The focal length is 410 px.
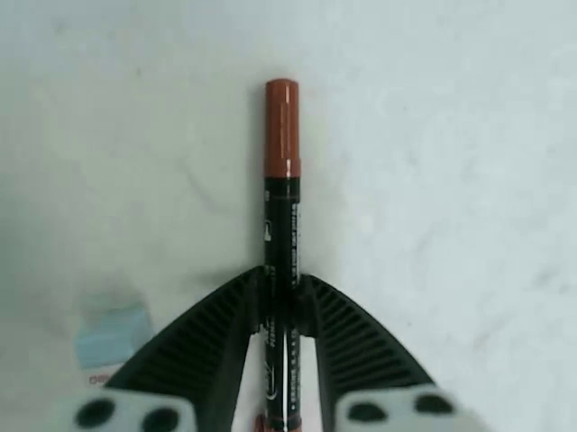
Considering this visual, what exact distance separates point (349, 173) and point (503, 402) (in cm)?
10.6

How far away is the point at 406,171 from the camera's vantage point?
130 millimetres

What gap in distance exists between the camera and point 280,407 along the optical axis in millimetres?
132

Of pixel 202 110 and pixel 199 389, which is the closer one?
pixel 199 389

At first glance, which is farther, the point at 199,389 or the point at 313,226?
the point at 313,226

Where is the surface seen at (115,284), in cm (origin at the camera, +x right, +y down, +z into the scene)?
(-6.0, 2.3, 13.4)

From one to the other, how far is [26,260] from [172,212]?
5.0 cm

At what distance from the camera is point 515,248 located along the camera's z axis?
5.45 inches

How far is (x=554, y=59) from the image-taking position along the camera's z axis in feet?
0.409

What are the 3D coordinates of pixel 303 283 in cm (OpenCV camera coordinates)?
(0.2, 2.0, 12.2)

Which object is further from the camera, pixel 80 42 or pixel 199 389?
pixel 80 42

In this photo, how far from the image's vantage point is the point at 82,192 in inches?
4.99

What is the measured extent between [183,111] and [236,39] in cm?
2.6

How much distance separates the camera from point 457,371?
14.8 cm

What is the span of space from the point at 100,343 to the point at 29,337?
0.033m

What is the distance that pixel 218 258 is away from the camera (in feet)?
0.440

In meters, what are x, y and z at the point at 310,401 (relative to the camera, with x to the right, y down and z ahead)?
(0.005, 0.065, 0.143)

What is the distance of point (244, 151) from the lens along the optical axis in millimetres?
126

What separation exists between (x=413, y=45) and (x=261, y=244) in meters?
0.077

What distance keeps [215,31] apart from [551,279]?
0.449 feet

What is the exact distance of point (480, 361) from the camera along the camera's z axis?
0.148 m
